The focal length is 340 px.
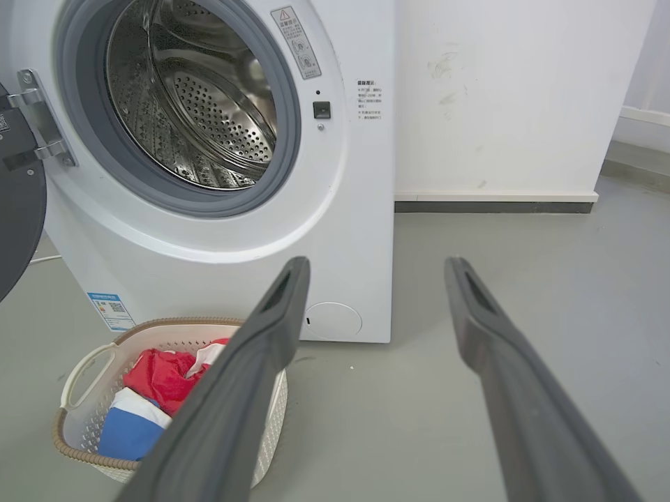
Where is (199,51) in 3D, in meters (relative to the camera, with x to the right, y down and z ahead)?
(-0.306, -0.452, 0.797)

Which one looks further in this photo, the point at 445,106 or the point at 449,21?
the point at 445,106

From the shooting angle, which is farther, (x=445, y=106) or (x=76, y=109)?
(x=445, y=106)

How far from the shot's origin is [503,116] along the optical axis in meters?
0.949

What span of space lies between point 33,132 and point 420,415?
29.33 inches

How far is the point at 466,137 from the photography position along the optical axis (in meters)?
0.996

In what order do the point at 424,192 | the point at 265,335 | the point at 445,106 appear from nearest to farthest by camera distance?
the point at 265,335 < the point at 445,106 < the point at 424,192

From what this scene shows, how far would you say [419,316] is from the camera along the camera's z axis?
0.790 m

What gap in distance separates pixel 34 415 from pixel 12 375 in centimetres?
15.7

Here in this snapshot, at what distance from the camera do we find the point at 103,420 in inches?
22.18

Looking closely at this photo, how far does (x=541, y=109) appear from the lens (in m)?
0.924

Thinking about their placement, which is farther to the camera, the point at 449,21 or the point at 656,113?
the point at 656,113

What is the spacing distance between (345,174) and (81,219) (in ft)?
1.510

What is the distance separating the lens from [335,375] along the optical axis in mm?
685

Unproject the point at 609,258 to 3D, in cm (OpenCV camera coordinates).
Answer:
(77.0, 2.1, 88.7)

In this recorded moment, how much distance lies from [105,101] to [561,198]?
1.193 meters

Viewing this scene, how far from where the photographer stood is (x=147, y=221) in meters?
0.614

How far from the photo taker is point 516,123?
95.5 centimetres

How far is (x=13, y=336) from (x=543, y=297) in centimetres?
127.8

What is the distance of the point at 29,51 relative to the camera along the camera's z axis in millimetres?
479

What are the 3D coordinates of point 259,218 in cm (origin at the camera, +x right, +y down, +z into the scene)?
(-12.4, -5.3, 57.7)

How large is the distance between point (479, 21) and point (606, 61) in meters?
0.369

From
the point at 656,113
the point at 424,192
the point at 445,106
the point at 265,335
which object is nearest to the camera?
the point at 265,335
